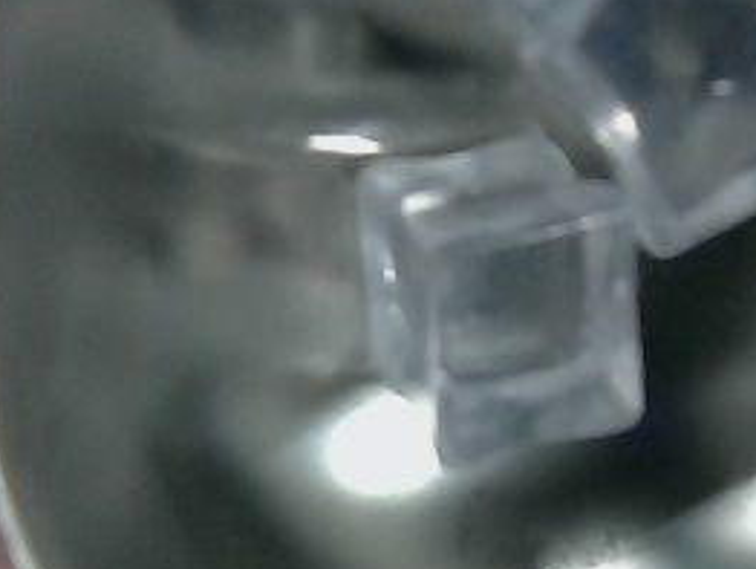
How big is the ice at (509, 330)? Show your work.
True span ≈ 2.6 cm
Opposite edges: (479, 148), (529, 442)
Span in the image = √((529 − 479)² + (442 − 148)²) = 298 px
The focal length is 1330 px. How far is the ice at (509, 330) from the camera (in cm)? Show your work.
Distance = focal length × true span ÷ span in the image = 1330 × 2.6 ÷ 298 = 11.6 cm
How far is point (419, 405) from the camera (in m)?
0.12
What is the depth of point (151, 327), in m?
0.11
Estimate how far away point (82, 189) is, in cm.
11.2
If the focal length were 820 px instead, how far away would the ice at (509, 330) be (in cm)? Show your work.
Distance = focal length × true span ÷ span in the image = 820 × 2.6 ÷ 298 = 7.2 cm
